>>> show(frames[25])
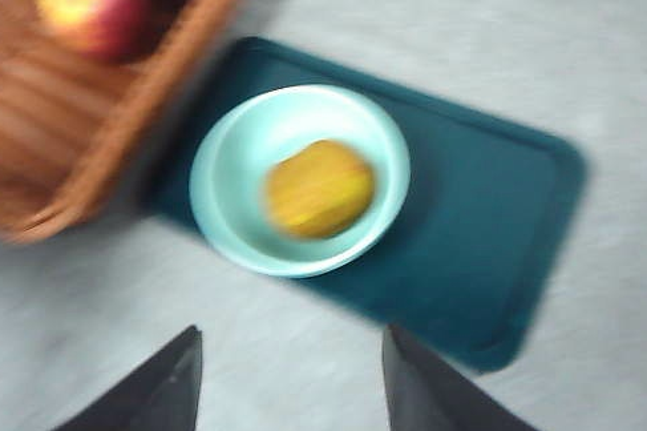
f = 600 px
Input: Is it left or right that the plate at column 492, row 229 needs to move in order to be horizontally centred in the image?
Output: left
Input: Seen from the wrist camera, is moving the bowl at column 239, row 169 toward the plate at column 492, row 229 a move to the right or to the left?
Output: right
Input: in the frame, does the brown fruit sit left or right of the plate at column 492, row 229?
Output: left
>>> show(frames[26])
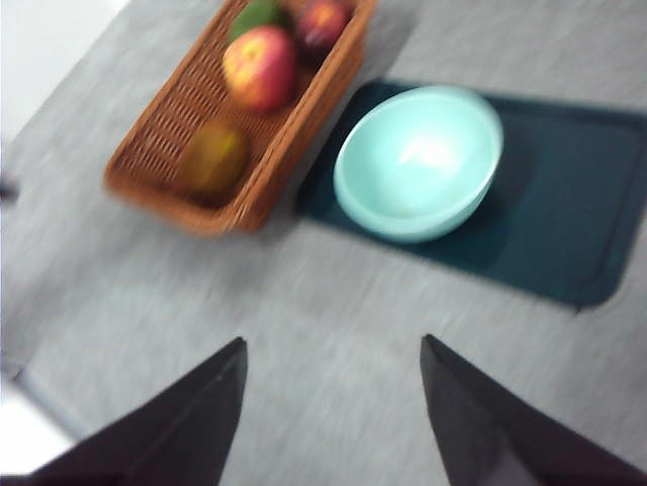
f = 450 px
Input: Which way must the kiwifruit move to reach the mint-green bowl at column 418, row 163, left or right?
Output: right
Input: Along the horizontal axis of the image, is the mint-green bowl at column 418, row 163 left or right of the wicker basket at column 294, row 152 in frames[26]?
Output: right
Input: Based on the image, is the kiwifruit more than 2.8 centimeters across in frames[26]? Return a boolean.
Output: true
